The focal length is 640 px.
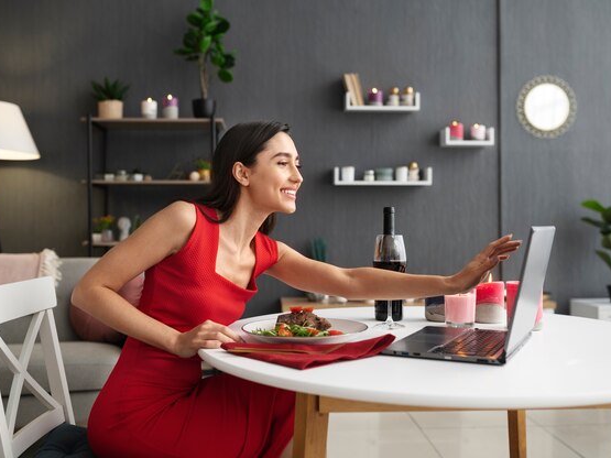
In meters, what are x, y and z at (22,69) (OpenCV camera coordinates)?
(-2.01, -1.13, 4.52)

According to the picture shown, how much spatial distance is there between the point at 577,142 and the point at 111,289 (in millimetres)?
4227

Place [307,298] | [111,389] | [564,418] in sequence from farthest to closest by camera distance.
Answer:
[307,298]
[564,418]
[111,389]

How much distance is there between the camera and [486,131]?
459 centimetres

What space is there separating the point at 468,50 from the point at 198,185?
2.20m

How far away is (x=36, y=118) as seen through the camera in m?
4.50

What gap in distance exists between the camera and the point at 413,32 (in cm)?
468

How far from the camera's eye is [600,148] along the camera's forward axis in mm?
4755

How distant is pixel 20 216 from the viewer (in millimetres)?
4494

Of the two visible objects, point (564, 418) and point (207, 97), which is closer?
point (564, 418)

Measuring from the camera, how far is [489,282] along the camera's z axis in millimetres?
1559

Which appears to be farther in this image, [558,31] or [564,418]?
[558,31]

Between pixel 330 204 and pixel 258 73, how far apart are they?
1078 mm

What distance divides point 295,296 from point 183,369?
3259mm

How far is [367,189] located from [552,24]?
184cm

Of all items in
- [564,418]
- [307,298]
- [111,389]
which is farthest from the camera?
[307,298]

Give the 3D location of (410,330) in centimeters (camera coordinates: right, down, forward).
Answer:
(23, 22, 141)

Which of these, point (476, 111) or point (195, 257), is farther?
point (476, 111)

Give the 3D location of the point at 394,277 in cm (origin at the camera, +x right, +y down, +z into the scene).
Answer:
(22, 12, 158)

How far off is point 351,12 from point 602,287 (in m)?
2.73

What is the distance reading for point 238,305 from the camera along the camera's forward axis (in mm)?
1506

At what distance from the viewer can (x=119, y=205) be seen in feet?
14.9

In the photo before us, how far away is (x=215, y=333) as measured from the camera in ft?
3.89
